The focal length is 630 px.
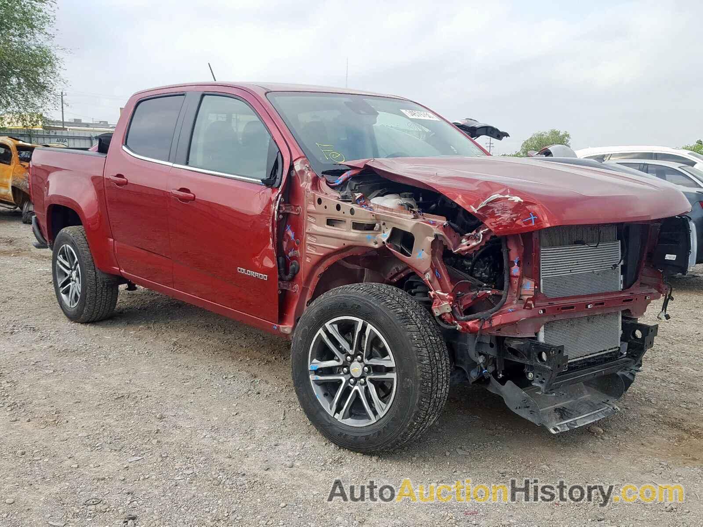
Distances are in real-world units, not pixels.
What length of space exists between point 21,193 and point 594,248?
42.8ft

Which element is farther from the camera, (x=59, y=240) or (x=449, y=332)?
(x=59, y=240)

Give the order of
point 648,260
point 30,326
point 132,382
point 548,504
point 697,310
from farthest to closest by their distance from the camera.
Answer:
point 697,310 → point 30,326 → point 132,382 → point 648,260 → point 548,504

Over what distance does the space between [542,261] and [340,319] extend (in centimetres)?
107

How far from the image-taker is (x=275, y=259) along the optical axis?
3.72 meters

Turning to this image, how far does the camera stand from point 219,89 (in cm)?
432

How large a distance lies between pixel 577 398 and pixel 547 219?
1323mm

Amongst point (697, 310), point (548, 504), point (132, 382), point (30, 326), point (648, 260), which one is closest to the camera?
point (548, 504)

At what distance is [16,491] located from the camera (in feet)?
9.64

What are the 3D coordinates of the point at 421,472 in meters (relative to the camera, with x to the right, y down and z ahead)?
(0.36, 1.06, 3.21)

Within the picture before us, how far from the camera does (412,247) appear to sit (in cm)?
320

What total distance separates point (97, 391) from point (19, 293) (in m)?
3.25

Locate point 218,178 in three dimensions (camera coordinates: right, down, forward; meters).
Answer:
(-0.86, -0.54, 4.07)

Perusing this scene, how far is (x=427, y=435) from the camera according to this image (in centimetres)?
364

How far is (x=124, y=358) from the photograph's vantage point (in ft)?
15.9

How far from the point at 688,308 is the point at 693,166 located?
439 cm

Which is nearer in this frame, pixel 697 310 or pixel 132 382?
pixel 132 382

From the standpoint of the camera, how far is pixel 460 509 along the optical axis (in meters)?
2.90

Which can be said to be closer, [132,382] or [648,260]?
[648,260]

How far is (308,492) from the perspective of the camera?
301cm

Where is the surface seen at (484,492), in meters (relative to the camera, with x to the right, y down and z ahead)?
(0.64, 1.10, 3.06)

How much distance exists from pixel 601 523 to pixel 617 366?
100 centimetres

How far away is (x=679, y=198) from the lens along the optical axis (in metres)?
3.38
